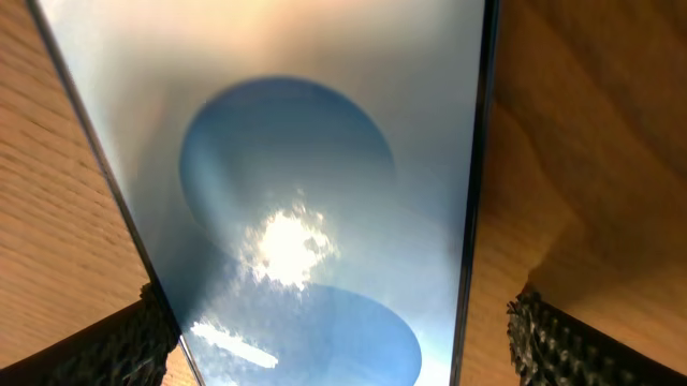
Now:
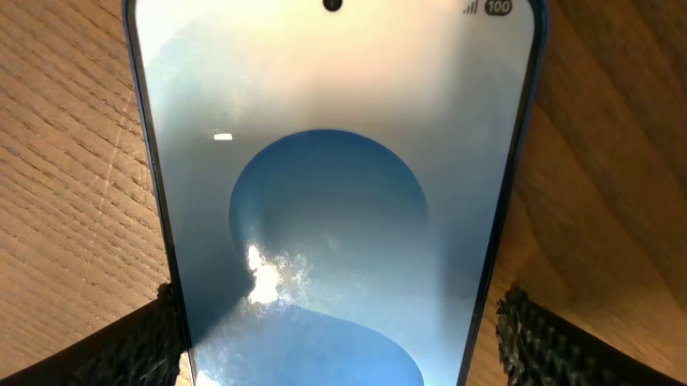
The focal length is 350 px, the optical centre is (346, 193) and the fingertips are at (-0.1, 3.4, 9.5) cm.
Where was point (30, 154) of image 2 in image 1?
out of view
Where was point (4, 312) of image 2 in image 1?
[9, 301]
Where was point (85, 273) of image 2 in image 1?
[74, 257]
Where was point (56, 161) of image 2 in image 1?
[15, 143]
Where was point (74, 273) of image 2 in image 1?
[64, 258]
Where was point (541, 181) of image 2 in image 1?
[546, 105]
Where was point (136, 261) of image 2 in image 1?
[120, 240]
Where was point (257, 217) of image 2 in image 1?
[216, 177]
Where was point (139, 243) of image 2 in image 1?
[118, 222]
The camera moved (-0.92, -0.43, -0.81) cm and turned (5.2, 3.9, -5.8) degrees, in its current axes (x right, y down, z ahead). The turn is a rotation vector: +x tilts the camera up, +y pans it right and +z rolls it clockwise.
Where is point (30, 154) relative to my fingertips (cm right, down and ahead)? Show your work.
In image 1: out of view, so can't triangulate
Estimated depth ~ 7.7 cm
Right of the camera = (x - centre x) * depth / focal length = (30 - 346) * 7.7 / 350 = -7.0 cm
Down from the camera = (y - centre y) * depth / focal length = (154 - 193) * 7.7 / 350 = -0.9 cm
From the fingertips = (right, down, depth) - fingertips = (-7.0, -0.9, 7.7) - (-0.1, 3.4, 9.5) = (-6.9, -4.3, -1.8) cm
If I closed now, would that point be between the fingertips? no
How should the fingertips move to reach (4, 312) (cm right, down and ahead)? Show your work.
In image 1: (9, 301)
Lens distortion: small
Corrected for the turn = (9, 301) rotated by (-5.2, -3.9, 5.8) degrees = (-64, 306)
Disparity in x = -64 - 4 = -68 px
Pixels from centre = -64 - 346 = -410 px
Depth = (focal length * move right - pixels from centre * move ahead) / disparity = (350 * (-0.92) - (-410) * (-0.81)) / (-68) = (-322 - 332.1) / (-68) = -654.1 / (-68) = 9.6 cm
Right of the camera = (x - centre x) * depth / focal length = (4 - 346) * 9.6 / 350 = -9.4 cm
Down from the camera = (y - centre y) * depth / focal length = (312 - 193) * 9.6 / 350 = 3.3 cm
From the fingertips = (right, down, depth) - fingertips = (-9.4, 3.3, 9.6) - (-0.1, 3.4, 9.5) = (-9.3, -0.1, 0.1) cm
If I closed now, would that point be between the fingertips? no
